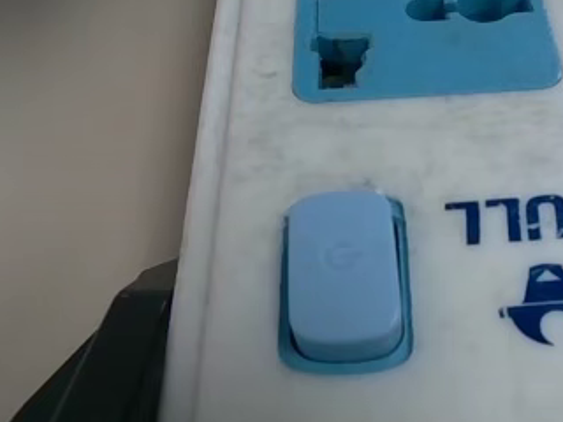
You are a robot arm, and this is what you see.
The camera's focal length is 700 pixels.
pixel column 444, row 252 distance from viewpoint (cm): 6.9
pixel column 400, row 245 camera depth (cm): 7.0
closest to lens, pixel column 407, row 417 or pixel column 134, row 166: pixel column 407, row 417
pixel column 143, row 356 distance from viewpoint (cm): 7.0
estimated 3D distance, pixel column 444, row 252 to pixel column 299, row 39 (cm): 3.6
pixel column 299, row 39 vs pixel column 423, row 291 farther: pixel column 299, row 39
